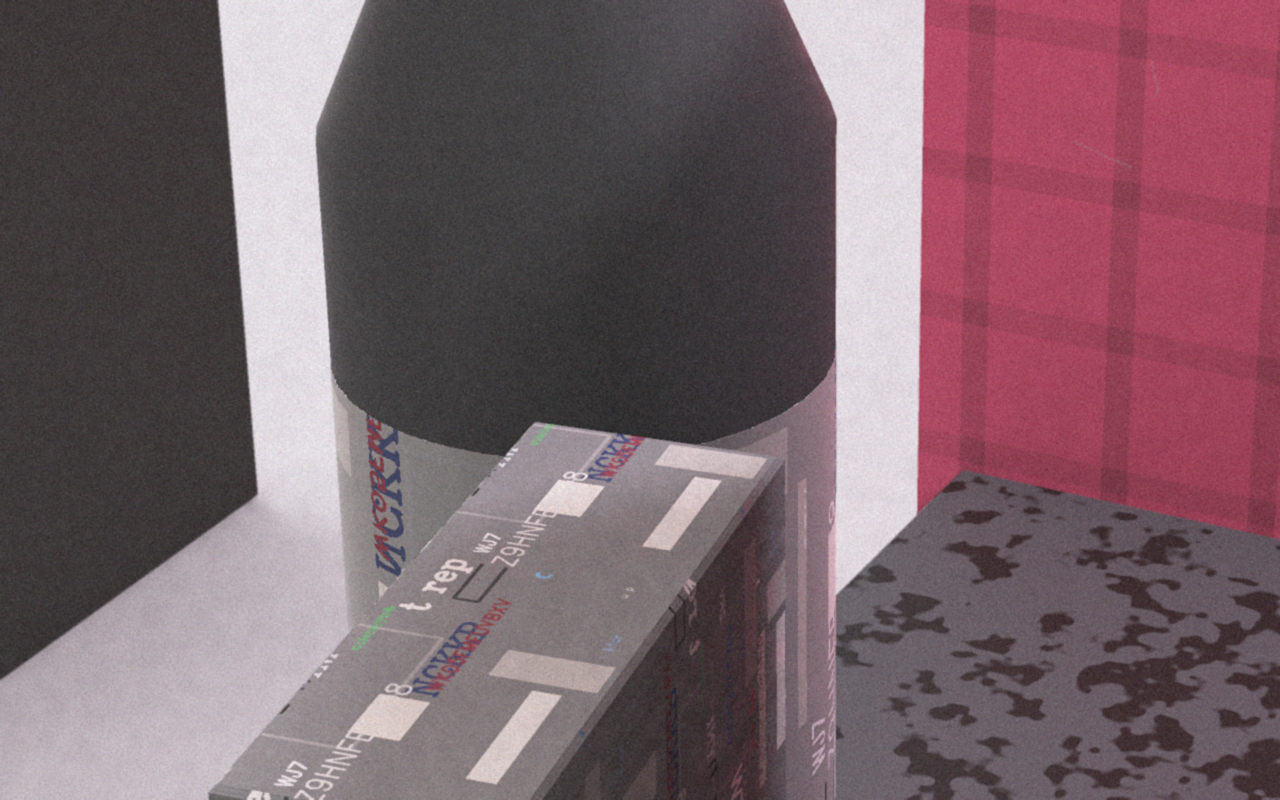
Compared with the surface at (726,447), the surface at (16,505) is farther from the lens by 1.839 m.
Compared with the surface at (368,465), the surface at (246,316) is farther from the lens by 2.405 m.
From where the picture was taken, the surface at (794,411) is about 0.486 m away.
